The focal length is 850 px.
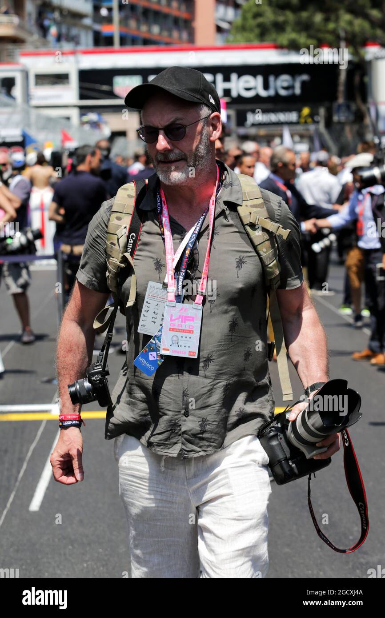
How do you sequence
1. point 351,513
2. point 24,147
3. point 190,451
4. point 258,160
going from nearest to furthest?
point 190,451
point 351,513
point 258,160
point 24,147

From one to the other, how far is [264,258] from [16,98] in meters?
26.0

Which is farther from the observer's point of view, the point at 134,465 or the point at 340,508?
the point at 340,508

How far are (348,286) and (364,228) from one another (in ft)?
8.98

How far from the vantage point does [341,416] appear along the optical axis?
2490 mm

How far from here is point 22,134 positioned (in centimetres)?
2072

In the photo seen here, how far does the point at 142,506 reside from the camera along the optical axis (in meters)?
2.74

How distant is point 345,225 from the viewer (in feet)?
28.7

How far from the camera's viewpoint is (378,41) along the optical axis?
29.6 metres

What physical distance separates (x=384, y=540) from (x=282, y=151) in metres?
4.36

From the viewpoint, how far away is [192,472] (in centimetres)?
270

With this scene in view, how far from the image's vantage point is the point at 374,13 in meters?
29.3

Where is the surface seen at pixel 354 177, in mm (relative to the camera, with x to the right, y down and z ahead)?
(1742, -1416, 9188)

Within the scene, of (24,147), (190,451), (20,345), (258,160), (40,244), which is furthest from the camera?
(24,147)

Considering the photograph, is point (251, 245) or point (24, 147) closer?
point (251, 245)

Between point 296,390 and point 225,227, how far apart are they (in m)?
5.08

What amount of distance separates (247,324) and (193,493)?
22.2 inches

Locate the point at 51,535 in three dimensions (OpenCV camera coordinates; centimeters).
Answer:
(-76, 122, 458)

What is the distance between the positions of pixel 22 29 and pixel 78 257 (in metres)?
61.0

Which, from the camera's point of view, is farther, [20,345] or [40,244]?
[40,244]

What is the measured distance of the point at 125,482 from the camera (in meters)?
2.78

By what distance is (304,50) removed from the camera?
98.4 feet

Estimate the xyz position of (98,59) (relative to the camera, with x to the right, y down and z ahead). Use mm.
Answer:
(-3592, -9518, 32562)
